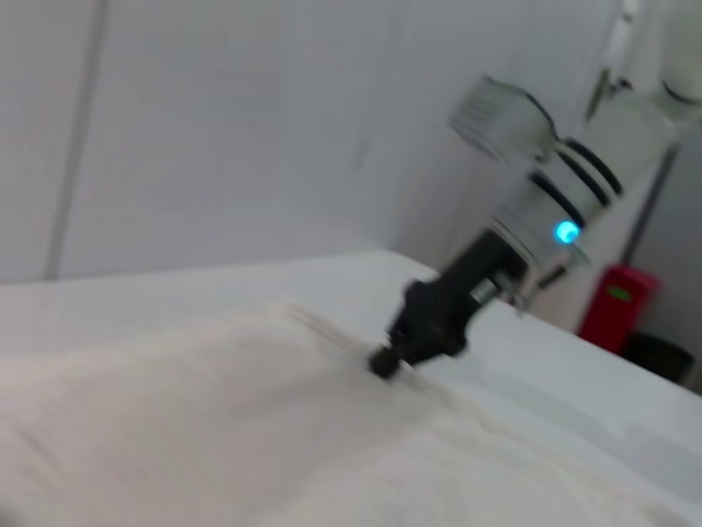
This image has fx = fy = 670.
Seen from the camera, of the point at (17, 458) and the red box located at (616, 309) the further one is the red box located at (616, 309).
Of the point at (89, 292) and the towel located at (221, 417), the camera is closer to the towel located at (221, 417).
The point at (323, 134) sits 28.8 inches from the camera.
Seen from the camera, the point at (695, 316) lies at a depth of 110.8 inches.
